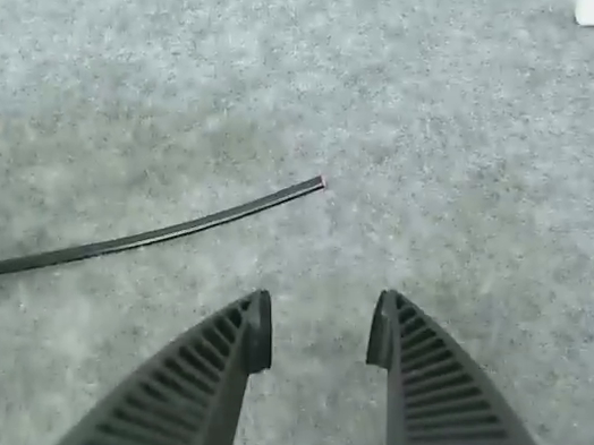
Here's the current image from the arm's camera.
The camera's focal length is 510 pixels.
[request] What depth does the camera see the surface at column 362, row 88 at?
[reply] 23.4 centimeters.
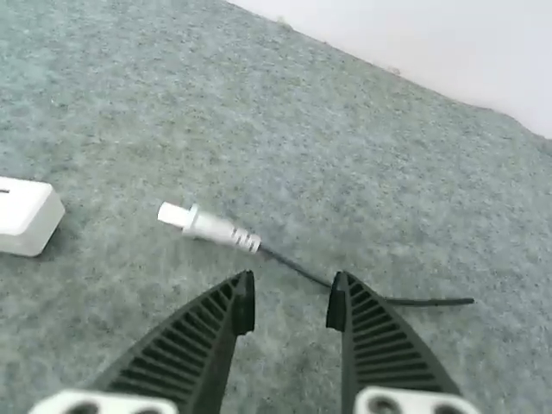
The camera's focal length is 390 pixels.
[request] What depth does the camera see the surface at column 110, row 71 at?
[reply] 25.9 centimeters.
